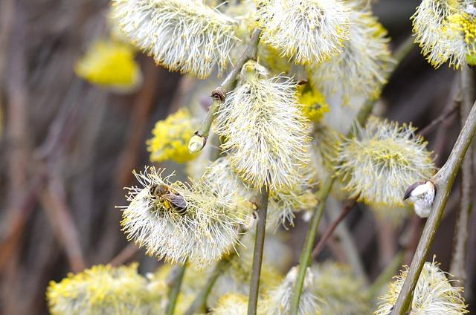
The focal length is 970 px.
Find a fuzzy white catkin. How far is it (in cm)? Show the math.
Location: (264, 131)
Endpoints: (251, 61), (277, 190)
Span in pixels = √((277 - 251)² + (190 - 61)²) = 132 px
Real span ≈ 4.0 cm
Distance from the camera = focal length · real span / span in pixels = 970 · 4.0 / 132 = 29.4 cm
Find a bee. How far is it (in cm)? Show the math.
Location: (168, 198)
Endpoints: (151, 186), (186, 210)
Span in pixels = √((186 - 151)² + (210 - 186)²) = 42 px
Real span ≈ 1.2 cm
Distance from the camera = focal length · real span / span in pixels = 970 · 1.2 / 42 = 27.7 cm
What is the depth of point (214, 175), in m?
0.31
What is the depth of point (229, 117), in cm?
29.4
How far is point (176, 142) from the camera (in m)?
0.35
